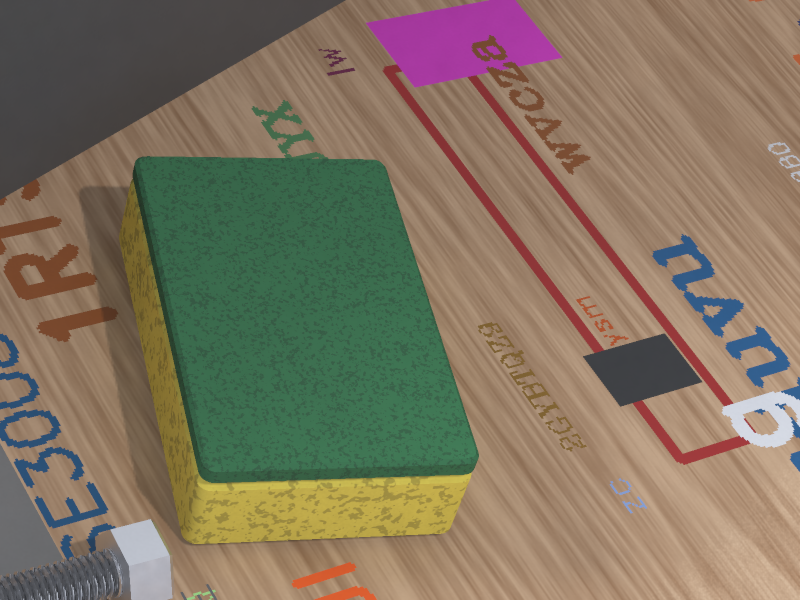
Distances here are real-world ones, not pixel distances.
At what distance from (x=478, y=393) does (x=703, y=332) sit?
7.6 centimetres

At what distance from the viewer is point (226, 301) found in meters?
0.568

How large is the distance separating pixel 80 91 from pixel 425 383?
12.9cm

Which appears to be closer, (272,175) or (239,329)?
(239,329)

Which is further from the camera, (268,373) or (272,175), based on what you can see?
(272,175)

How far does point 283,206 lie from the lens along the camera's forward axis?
59.6 centimetres

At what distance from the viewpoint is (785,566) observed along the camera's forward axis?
0.592 m

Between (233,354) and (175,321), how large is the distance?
0.017m

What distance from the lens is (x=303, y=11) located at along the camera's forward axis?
69.3cm

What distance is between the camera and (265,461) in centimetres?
53.5

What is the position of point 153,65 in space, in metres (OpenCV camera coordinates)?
(-0.068, -0.065, 0.639)

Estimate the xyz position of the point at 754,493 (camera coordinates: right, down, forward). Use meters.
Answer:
(0.093, 0.051, 0.607)

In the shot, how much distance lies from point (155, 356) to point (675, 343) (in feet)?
0.498

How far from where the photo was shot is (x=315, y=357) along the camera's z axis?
22.11 inches

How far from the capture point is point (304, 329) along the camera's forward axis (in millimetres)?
567

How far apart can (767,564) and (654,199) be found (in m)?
0.134

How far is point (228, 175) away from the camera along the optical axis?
0.599m

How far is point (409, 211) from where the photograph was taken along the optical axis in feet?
2.138

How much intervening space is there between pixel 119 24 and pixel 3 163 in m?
0.048

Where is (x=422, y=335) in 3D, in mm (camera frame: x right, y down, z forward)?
(6, 9, 576)

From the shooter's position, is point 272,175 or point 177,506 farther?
point 272,175
